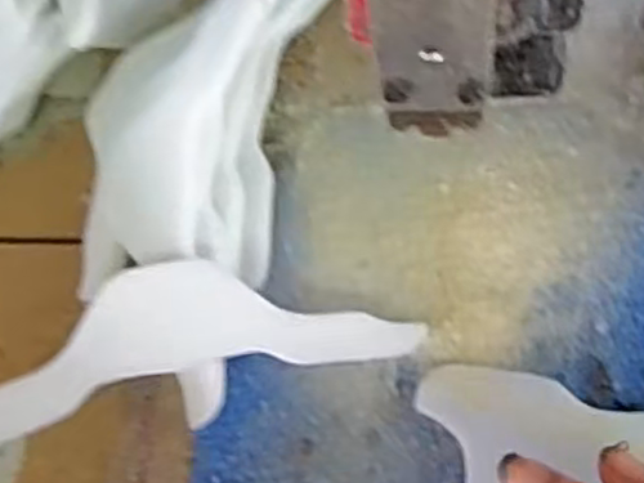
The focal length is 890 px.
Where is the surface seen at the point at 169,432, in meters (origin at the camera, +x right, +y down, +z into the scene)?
(-0.080, 0.101, 0.506)

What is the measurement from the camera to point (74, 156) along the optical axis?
60.1 cm

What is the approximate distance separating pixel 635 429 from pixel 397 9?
30.7cm

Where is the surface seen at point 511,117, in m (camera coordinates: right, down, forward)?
(0.123, -0.080, 0.565)

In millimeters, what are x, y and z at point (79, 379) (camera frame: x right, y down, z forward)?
(-121, 68, 477)

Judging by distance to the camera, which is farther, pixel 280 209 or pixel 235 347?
pixel 280 209

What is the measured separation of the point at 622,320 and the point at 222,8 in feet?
0.958

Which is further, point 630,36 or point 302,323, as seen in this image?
point 630,36

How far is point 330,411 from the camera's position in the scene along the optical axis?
50.1cm

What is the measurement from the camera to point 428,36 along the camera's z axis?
0.248m

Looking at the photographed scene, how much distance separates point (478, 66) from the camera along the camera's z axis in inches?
10.15

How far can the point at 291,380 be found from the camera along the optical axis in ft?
1.676

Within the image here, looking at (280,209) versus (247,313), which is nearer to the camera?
(247,313)

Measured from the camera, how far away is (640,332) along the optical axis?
497mm

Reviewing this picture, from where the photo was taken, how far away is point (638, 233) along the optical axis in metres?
0.519

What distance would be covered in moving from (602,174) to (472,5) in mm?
332

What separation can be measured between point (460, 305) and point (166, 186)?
178mm

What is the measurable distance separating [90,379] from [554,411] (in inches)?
9.43

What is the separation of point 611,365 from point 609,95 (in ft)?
0.593

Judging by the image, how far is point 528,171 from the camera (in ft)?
1.766

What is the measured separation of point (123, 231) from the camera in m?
0.521
